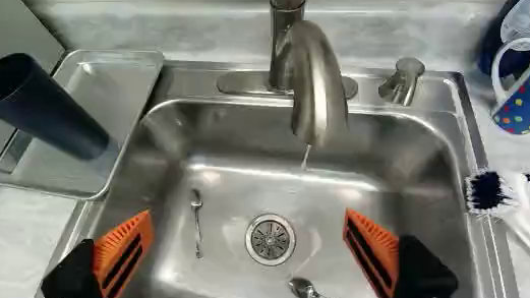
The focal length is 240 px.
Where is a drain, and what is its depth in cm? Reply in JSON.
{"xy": [271, 234], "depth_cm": 55.7}
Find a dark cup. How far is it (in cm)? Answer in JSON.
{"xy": [24, 86], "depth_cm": 28.9}
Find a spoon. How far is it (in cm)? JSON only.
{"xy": [302, 287], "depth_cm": 49.4}
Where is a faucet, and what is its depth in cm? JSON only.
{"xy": [304, 68], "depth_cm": 21.8}
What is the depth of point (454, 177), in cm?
36.1
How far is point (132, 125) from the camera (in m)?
0.43
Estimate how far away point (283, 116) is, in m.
0.47
